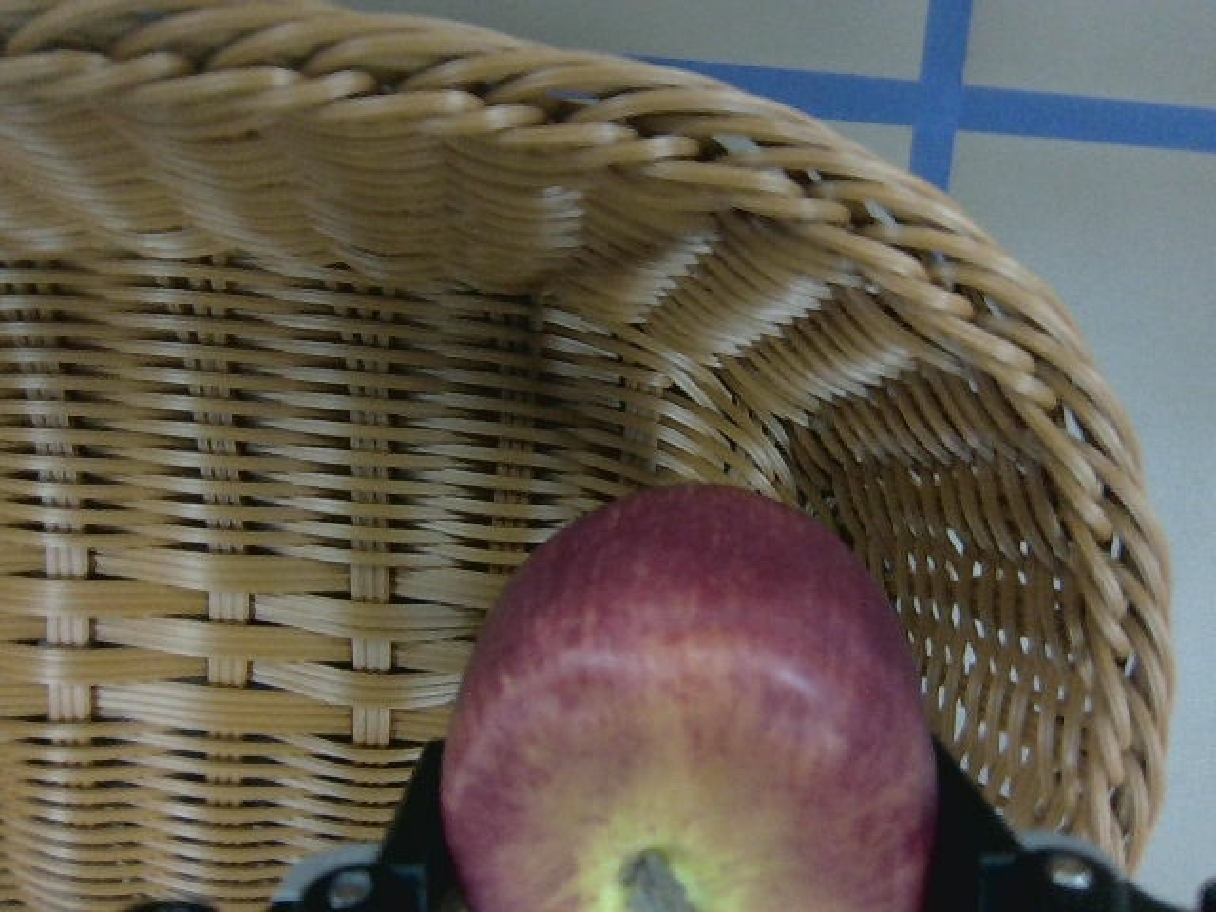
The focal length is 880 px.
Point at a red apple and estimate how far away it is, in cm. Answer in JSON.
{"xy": [690, 730], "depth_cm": 11.0}
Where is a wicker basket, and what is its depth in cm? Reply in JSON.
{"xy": [373, 293], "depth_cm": 19.1}
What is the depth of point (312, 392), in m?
0.192
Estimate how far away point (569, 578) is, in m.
0.126
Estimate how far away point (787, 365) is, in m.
0.184
